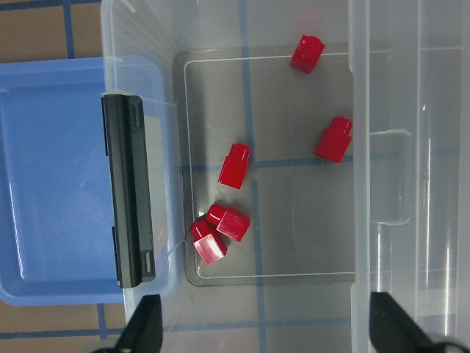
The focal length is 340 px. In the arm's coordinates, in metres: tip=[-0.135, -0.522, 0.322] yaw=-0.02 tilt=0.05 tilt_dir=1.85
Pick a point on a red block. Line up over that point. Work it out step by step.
Red block: at (232, 223)
Where the gripper would land: (251, 203)
Error right in the image: about -0.026 m
Error up in the image: about -0.021 m
Image right, in the arm's axes = (cos(yaw), sin(yaw)) = (cos(-0.02), sin(-0.02)) = (1.000, -0.020)
Image up, in the arm's axes = (-sin(yaw), cos(yaw)) = (0.020, 1.000)
Move = error right * image right + error up * image up = -0.026 * (1.000, -0.020) + (-0.021) * (0.020, 1.000) = (-0.026, -0.020) m
Goal = tip + move = (-0.135, -0.522) + (-0.026, -0.020) = (-0.161, -0.542) m
Length of the move = sqrt((-0.026)^2 + (-0.020)^2) = 0.033 m
Lined up before the move (within 0.02 m)? 0.033 >= 0.02, so no
